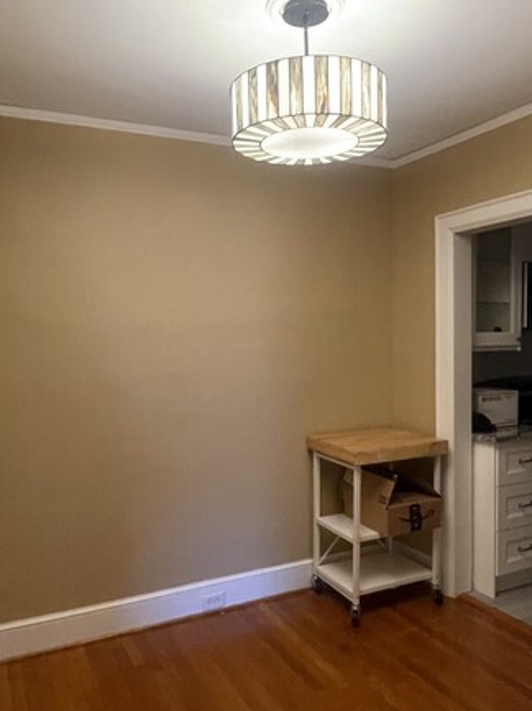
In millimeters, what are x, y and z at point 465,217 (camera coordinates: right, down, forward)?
(1003, -685, 2917)

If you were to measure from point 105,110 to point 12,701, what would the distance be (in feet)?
8.15

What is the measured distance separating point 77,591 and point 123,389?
3.18 feet

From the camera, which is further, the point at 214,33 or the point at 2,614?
the point at 2,614

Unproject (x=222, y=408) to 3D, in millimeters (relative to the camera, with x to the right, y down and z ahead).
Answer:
(-226, 281, 2953)

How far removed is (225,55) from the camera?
6.76 feet

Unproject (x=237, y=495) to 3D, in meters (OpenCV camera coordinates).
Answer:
(-0.15, 0.74, 2.98)

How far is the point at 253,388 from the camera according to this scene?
3.03m

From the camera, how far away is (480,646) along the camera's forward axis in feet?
8.42

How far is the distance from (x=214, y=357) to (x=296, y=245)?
76cm

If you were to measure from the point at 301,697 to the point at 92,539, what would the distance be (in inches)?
45.9

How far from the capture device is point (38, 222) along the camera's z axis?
2.56 metres

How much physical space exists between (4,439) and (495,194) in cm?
253

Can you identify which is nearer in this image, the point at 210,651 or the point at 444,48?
the point at 444,48

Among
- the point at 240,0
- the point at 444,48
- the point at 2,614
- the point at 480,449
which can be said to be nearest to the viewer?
the point at 240,0

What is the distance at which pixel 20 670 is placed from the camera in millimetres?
2429

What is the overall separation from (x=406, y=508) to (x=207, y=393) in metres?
1.15

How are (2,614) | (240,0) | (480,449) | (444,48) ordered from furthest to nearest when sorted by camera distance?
(480,449) → (2,614) → (444,48) → (240,0)

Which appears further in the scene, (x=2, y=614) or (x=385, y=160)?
(x=385, y=160)

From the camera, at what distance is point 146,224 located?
276 centimetres

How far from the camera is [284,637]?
8.72 ft

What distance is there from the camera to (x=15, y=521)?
253 centimetres

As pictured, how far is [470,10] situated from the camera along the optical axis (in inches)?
71.5
